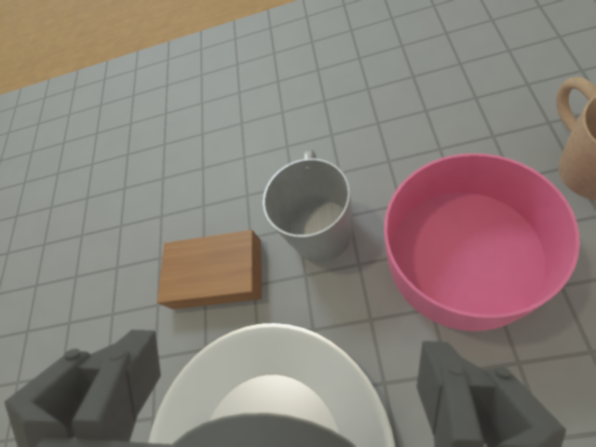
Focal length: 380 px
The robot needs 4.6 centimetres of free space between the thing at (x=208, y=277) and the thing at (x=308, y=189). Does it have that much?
No.
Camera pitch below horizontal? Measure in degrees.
61
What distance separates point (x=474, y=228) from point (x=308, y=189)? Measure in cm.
16.2
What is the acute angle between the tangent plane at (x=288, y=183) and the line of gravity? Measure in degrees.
3
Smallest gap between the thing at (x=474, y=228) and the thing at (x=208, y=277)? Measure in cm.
12.7
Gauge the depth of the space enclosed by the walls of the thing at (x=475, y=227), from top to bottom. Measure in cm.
6.2
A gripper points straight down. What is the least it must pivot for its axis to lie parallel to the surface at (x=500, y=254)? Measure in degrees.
90
